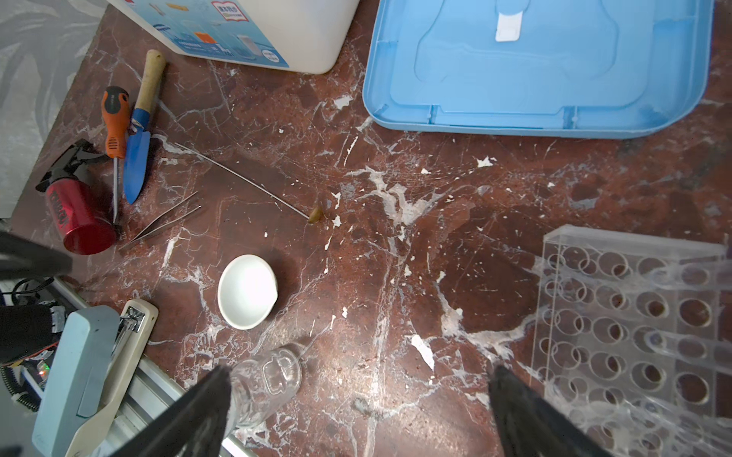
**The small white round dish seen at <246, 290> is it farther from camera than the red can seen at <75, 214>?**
no

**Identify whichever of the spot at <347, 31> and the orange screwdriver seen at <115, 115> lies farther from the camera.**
The orange screwdriver seen at <115, 115>, I'd say.

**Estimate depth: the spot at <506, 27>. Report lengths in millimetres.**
It's roughly 231 millimetres from the lens.

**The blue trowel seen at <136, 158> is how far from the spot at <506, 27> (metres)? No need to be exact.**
0.46 metres or so.

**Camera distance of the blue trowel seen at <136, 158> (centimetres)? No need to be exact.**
The blue trowel seen at <136, 158> sits about 36 centimetres away.

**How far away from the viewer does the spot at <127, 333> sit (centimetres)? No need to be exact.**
About 30 centimetres.

